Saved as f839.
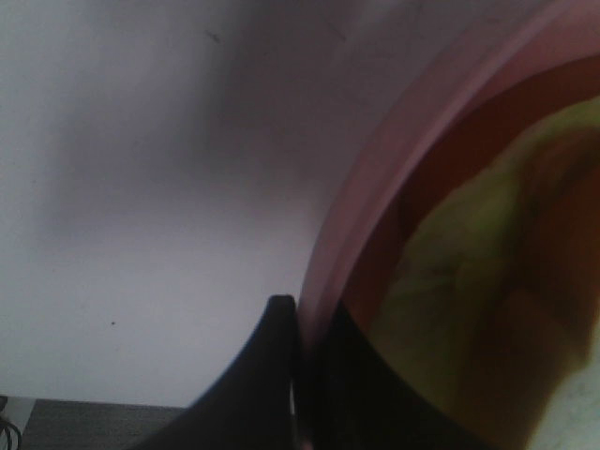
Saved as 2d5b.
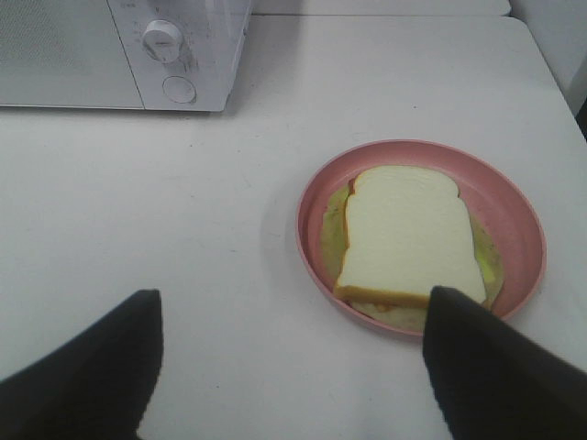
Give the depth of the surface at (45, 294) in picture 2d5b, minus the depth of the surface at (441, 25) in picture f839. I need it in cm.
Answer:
22.0 cm
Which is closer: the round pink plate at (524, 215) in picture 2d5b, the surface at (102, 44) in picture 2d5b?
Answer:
The round pink plate at (524, 215) in picture 2d5b
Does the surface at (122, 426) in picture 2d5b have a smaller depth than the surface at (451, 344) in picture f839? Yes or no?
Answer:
Yes
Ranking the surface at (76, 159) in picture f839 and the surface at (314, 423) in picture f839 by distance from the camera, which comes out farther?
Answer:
The surface at (76, 159) in picture f839
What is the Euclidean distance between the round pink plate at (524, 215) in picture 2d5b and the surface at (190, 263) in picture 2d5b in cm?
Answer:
About 29.6 cm
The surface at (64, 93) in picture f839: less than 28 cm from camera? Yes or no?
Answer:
Yes
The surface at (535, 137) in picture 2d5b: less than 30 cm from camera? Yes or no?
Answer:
No
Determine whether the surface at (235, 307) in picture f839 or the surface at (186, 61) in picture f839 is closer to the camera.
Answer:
The surface at (186, 61) in picture f839
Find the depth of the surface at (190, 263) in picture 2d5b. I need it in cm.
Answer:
About 40.8 cm
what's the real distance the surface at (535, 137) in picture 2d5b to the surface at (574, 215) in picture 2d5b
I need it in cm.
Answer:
About 10.8 cm
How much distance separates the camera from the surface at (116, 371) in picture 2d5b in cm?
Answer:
About 9.1 cm
